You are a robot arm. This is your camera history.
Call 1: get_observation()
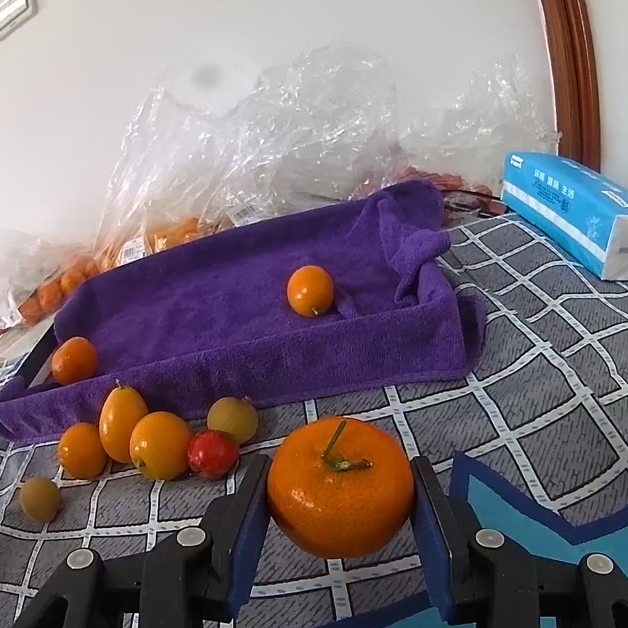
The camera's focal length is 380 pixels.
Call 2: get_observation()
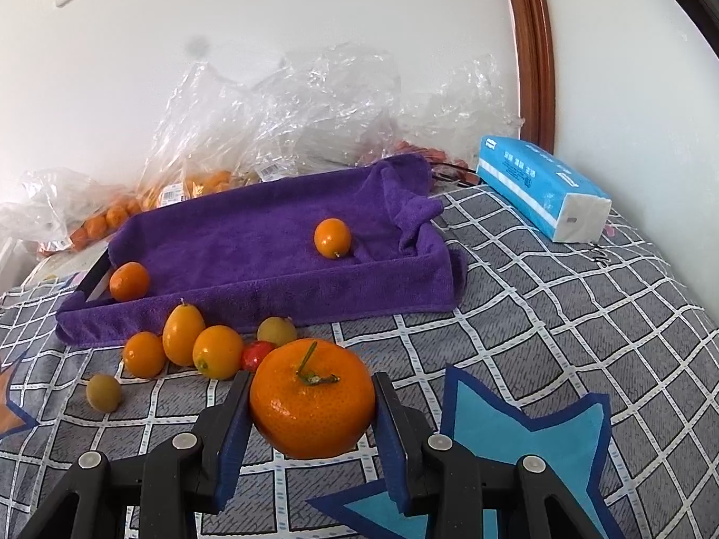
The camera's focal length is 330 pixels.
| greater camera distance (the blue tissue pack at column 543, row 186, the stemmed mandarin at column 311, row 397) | The blue tissue pack. |
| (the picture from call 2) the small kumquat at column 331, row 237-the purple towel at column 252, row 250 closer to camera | The small kumquat. |
